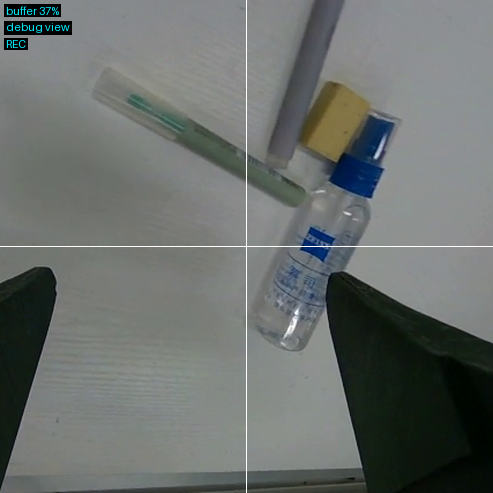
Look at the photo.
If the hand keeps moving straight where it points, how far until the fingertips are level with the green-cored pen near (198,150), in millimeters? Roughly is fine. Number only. 70
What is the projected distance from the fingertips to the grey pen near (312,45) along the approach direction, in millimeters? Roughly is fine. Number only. 105
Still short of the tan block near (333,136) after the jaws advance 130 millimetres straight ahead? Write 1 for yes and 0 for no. 0
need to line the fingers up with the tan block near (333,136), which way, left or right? right
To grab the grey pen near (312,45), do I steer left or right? right
